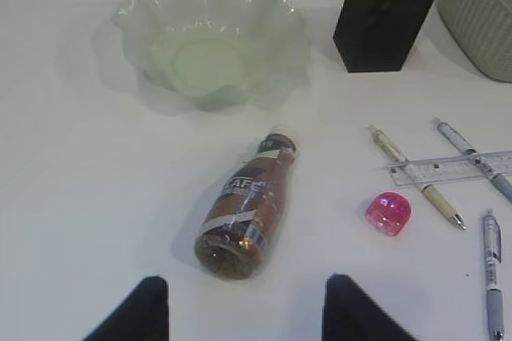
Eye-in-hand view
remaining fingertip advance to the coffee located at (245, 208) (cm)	26.5
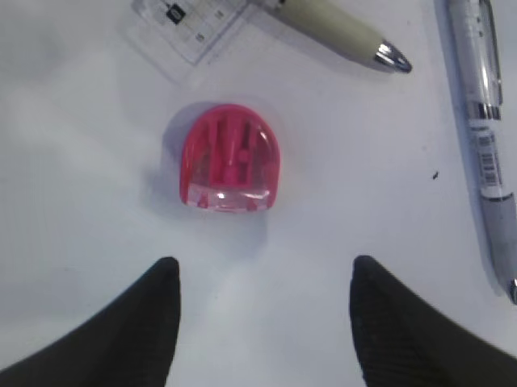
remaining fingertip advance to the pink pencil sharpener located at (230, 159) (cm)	3.5
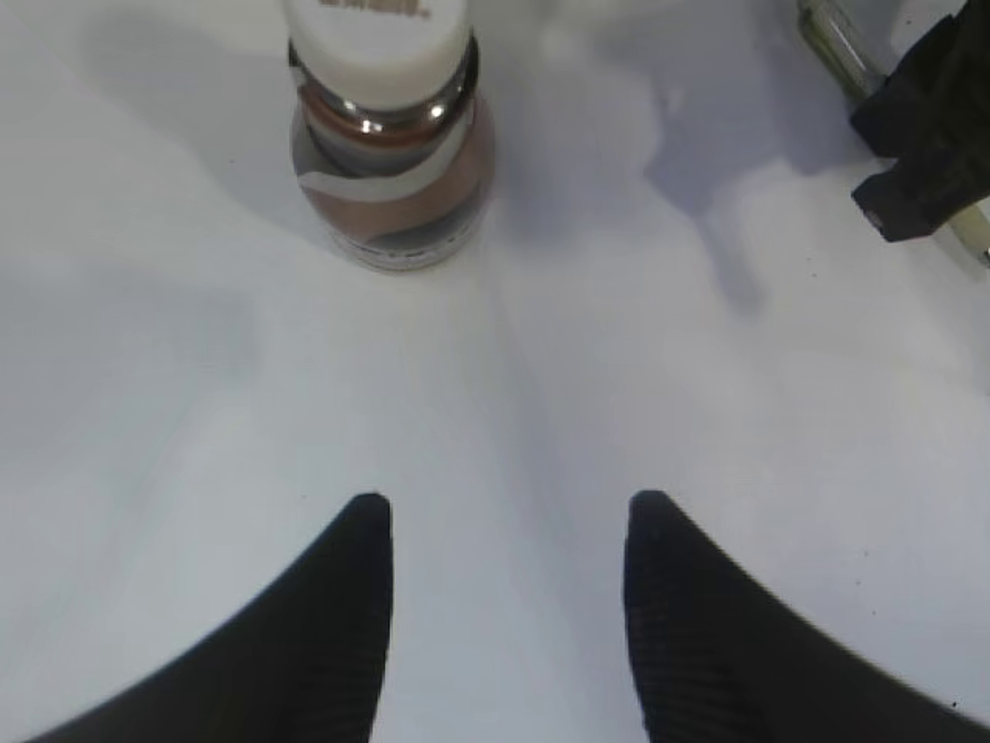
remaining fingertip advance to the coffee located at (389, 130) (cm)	5.8
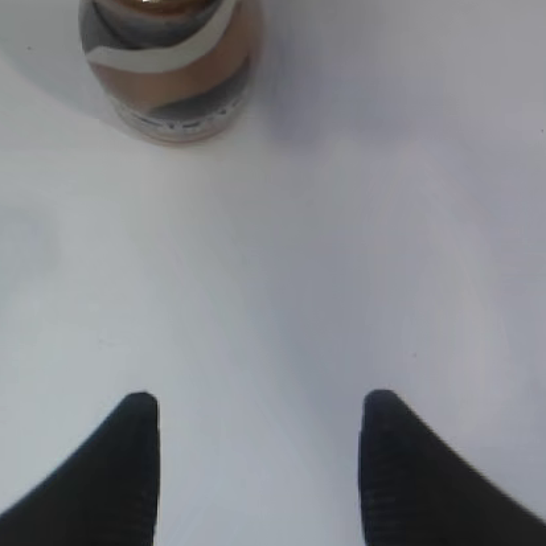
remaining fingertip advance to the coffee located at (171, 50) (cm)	8.4
